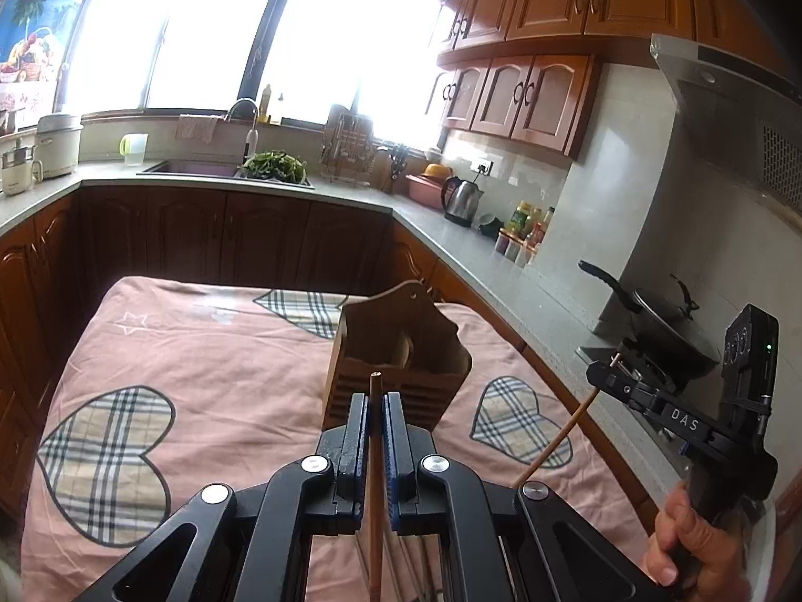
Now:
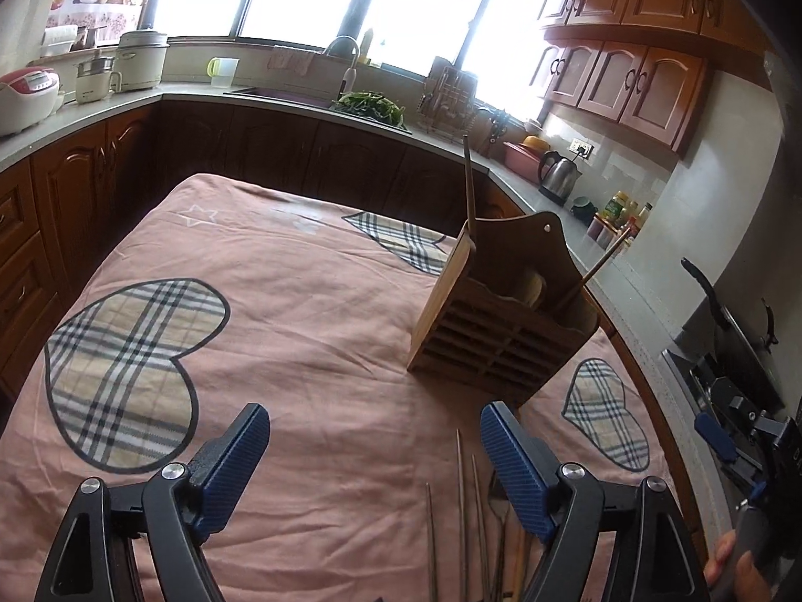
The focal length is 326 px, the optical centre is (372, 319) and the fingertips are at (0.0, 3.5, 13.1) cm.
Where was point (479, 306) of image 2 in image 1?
[361, 376]
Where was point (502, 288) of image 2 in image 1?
[382, 353]
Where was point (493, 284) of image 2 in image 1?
[372, 353]
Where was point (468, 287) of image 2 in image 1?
[347, 364]
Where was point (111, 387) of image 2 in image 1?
[101, 485]
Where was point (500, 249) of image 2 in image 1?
[376, 321]
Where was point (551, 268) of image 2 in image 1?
[424, 325]
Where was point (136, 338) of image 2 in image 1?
[109, 443]
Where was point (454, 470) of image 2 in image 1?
[371, 503]
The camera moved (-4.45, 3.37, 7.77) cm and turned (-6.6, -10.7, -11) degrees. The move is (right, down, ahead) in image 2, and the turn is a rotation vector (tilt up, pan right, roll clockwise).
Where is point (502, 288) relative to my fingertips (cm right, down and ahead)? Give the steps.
In image 1: (382, 353)
Lens distortion: too large to triangulate
Depth by eye ~ 29.8 cm
Right of the camera ~ 12.8 cm
Down from the camera ~ -3.0 cm
Offset = (right, down, depth) - fingertips = (12.8, -3.0, 29.8) - (0.0, 3.5, 13.1) = (12.8, -6.5, 16.7) cm
Between the fingers? no
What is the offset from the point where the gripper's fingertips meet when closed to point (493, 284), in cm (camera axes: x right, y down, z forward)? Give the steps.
In image 1: (372, 353)
Lens distortion: too large to triangulate
Depth by eye ~ 29.7 cm
Right of the camera ~ 11.8 cm
Down from the camera ~ -3.4 cm
Offset = (right, down, depth) - fingertips = (11.8, -3.4, 29.7) - (0.0, 3.5, 13.1) = (11.8, -6.9, 16.6) cm
Between the fingers? no
